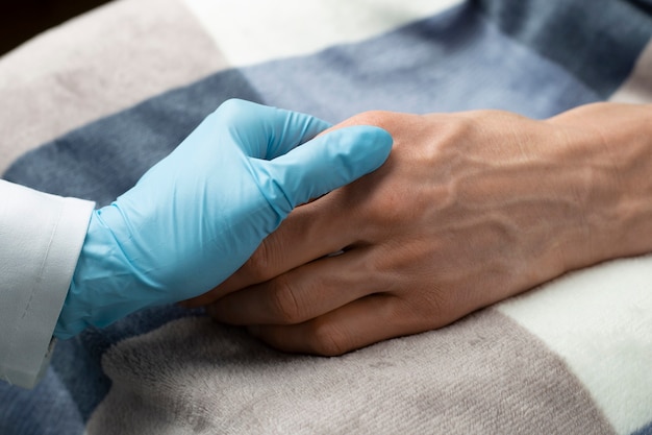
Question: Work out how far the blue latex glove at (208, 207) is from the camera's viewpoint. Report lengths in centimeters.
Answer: 52.6 cm.

